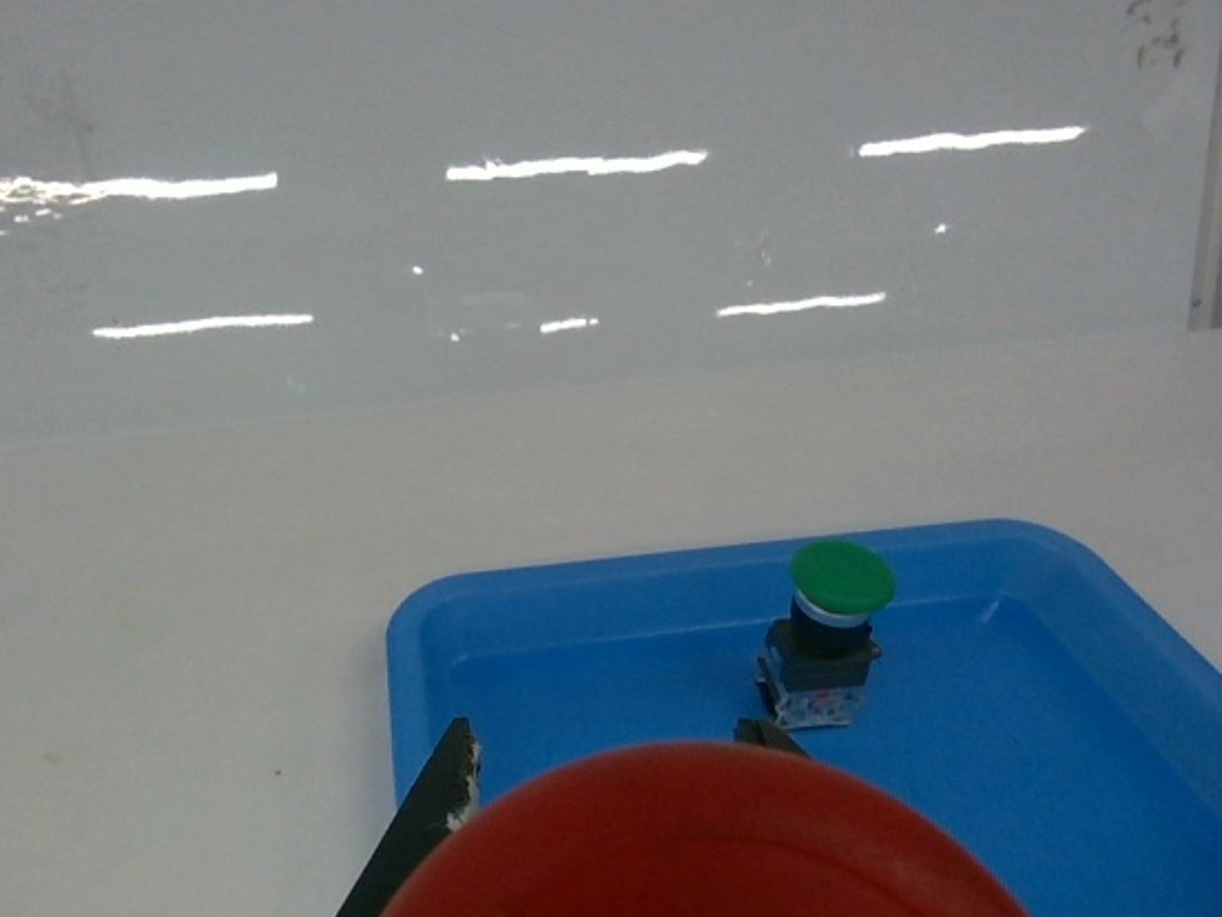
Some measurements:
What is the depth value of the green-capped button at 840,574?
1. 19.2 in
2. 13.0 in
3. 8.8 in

2

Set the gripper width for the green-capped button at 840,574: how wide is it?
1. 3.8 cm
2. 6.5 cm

1

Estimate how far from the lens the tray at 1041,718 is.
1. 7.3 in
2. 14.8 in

2

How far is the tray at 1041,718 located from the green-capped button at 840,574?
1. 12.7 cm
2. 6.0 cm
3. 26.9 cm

1

